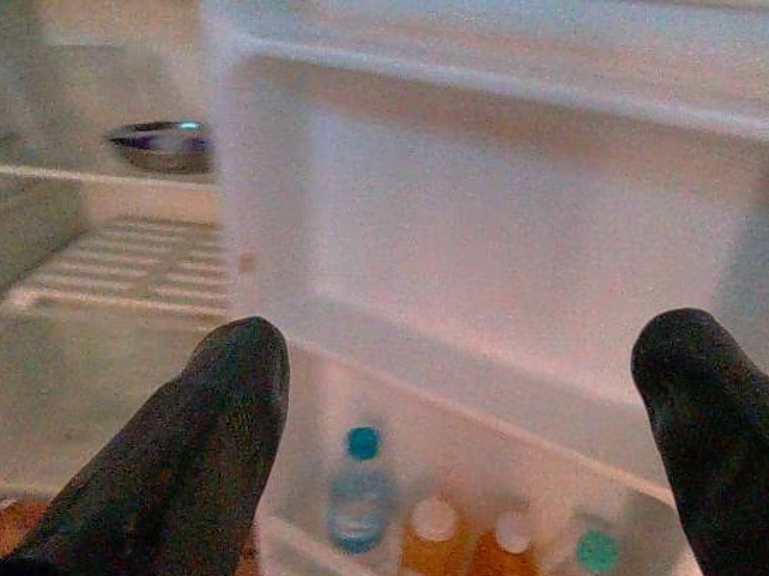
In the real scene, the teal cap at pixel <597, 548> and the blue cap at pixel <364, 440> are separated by 20.1 centimetres, point to point.
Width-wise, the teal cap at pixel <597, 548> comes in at 3.3 centimetres.
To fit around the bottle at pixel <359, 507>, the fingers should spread 5.6 centimetres.
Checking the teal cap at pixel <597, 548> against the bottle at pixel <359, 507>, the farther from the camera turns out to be the bottle.
